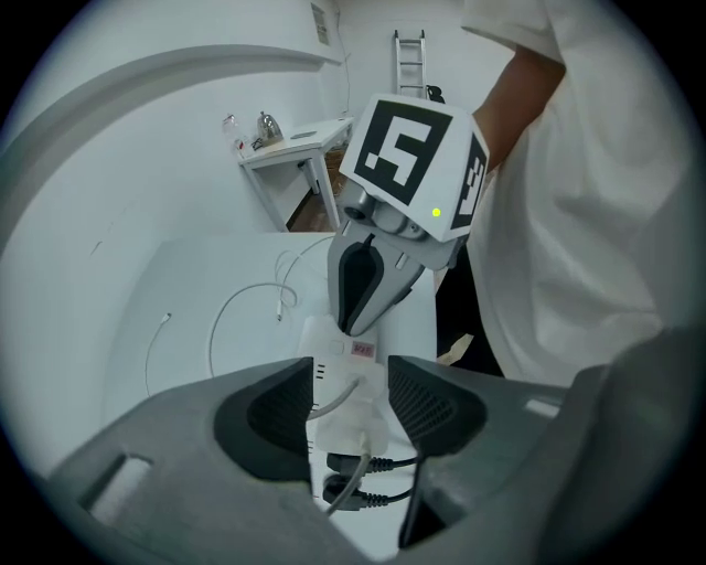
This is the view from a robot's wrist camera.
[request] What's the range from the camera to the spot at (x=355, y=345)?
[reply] Approximately 19.2 centimeters.
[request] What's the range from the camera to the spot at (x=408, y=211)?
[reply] Approximately 10.7 centimeters.
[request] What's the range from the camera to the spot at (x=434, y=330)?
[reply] Approximately 20.9 centimeters.
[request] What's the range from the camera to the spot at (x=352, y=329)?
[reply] Approximately 16.4 centimeters.
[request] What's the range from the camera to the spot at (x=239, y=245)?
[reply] Approximately 35.8 centimeters.
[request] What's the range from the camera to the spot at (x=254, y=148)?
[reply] Approximately 88.1 centimeters.
